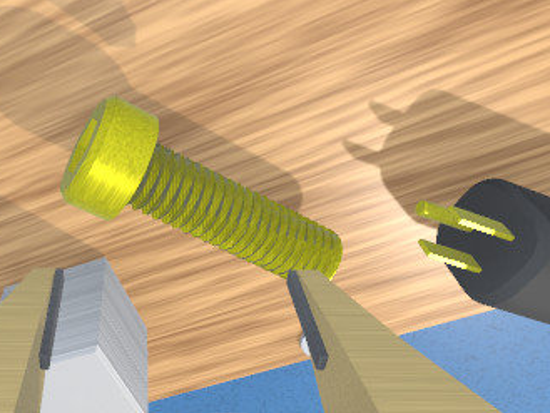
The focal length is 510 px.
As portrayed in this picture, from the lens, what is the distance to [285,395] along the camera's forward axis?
0.771 ft

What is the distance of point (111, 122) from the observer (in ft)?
0.379

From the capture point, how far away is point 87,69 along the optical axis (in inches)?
5.09

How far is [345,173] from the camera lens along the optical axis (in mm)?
168

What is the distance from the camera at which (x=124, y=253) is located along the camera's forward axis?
6.66 inches

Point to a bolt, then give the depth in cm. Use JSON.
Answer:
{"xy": [188, 194], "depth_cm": 13.3}

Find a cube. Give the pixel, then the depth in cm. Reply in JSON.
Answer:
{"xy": [94, 356], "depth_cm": 13.9}

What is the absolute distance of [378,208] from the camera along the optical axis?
180 mm

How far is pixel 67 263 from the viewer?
0.547 feet

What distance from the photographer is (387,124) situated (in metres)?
0.161

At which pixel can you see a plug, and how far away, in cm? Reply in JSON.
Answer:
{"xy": [544, 258], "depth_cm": 15.3}
